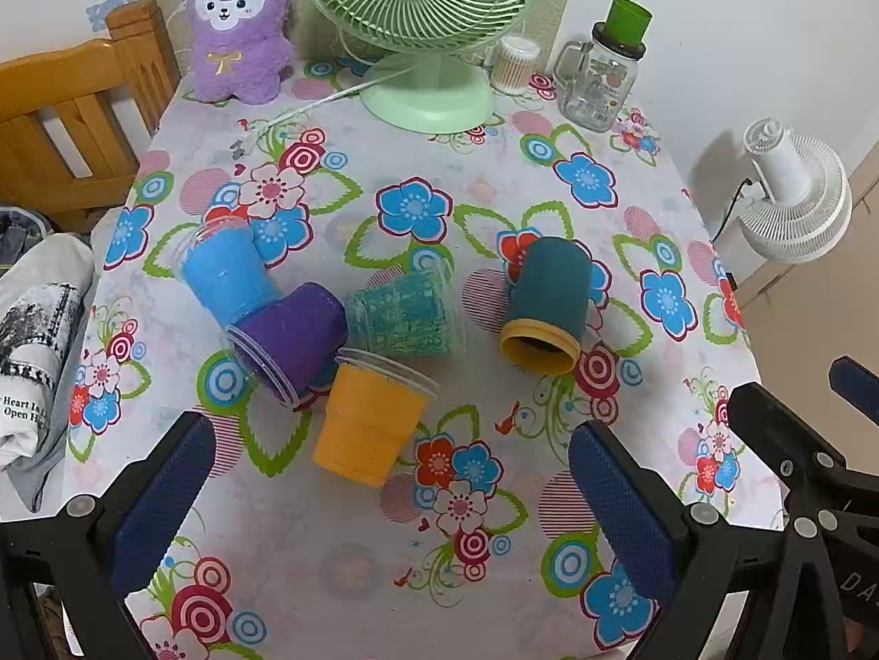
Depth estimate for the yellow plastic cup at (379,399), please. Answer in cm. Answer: About 26.5 cm.
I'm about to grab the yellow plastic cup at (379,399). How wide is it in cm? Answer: About 5.9 cm.
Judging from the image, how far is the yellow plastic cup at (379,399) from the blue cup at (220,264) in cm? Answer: About 16.0 cm.
